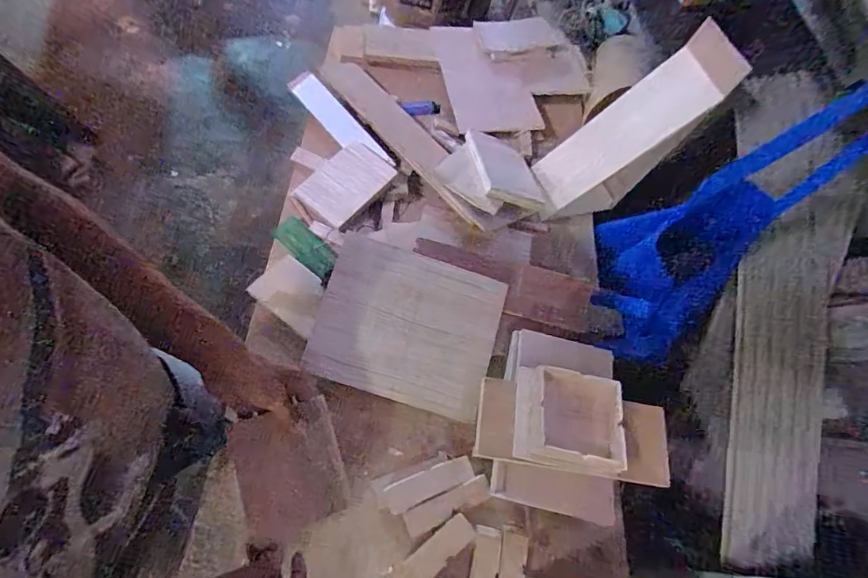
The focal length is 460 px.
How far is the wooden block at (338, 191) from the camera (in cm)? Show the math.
Edge pixels: (311, 217), (378, 155)
True span ≈ 14.9 cm
Apparent span = √((378 - 311)² + (217 - 155)²) = 91 px
Distance = focal length · true span / apparent span = 460 · 14.9 / 91 = 75.3 cm
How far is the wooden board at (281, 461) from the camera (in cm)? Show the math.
Edge pixels: (262, 414), (296, 543)
True span ≈ 14.8 cm
Apparent span = √((296 - 262)² + (543 - 414)²) = 133 px
Distance = focal length · true span / apparent span = 460 · 14.8 / 133 = 51.2 cm
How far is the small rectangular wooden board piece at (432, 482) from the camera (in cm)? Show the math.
Edge pixels: (383, 504), (470, 462)
True span ≈ 12.3 cm
Apparent span = √((470 - 383)² + (504 - 462)²) = 97 px
Distance = focal length · true span / apparent span = 460 · 12.3 / 97 = 58.3 cm
